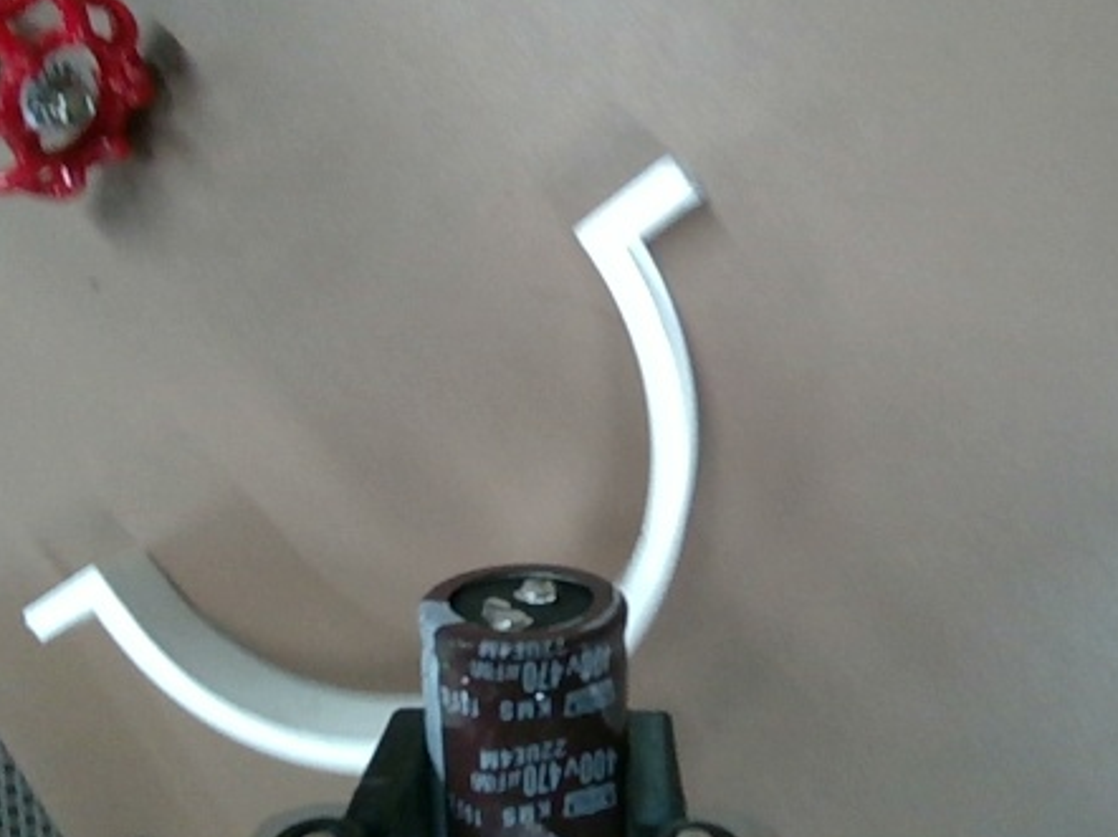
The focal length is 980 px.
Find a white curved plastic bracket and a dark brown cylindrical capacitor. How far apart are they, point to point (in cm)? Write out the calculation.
White curved plastic bracket: pixel (314, 716), depth: about 25.2 cm
Dark brown cylindrical capacitor: pixel (524, 787), depth: about 13.2 cm
Gap across the image: about 6.7 cm
Depth gap = 25.2 - 13.2 = 12.0 cm
Distance = sqrt(gap across the image^2 + depth gap^2) = sqrt(6.7^2 + 12.0^2) = 13.7 cm
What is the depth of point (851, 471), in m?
0.232
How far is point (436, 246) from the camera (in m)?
0.236
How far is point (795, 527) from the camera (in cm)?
23.6
